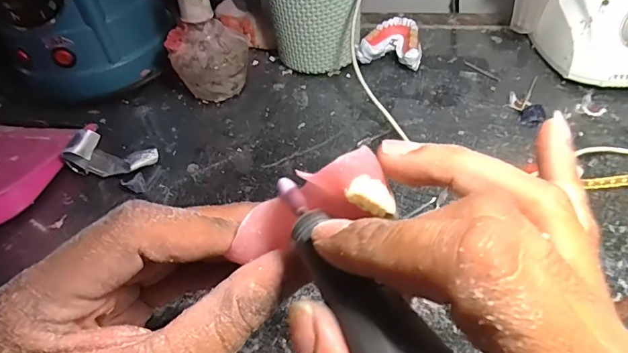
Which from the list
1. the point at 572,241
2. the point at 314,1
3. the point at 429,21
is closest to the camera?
the point at 572,241

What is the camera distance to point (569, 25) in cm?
39.2

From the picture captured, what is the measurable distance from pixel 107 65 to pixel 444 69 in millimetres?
342

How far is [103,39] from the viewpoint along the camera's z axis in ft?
1.42

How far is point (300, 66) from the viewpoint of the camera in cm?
45.7

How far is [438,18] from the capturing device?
1.731ft

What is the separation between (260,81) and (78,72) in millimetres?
184

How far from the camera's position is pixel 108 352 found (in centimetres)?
13.3

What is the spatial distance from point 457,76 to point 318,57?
14.0 cm

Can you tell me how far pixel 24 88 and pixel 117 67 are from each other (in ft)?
0.36

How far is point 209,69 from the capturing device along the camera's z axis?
413 mm

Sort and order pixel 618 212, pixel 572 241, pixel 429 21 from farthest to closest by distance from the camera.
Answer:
pixel 429 21, pixel 618 212, pixel 572 241

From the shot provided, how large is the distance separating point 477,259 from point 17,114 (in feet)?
1.76

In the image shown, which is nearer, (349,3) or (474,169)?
(474,169)

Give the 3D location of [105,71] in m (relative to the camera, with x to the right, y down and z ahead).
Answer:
(-0.213, -0.108, 0.454)

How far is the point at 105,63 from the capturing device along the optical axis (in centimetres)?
44.9

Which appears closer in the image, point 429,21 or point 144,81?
point 144,81

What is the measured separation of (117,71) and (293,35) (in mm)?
188

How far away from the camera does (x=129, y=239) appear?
5.13 inches

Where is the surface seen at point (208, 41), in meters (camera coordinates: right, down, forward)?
(-0.098, -0.125, 0.408)

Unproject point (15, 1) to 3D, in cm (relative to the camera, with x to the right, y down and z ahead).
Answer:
(-27.1, -15.9, 40.2)

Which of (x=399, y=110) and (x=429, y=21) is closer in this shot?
(x=399, y=110)

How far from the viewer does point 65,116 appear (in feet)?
1.52
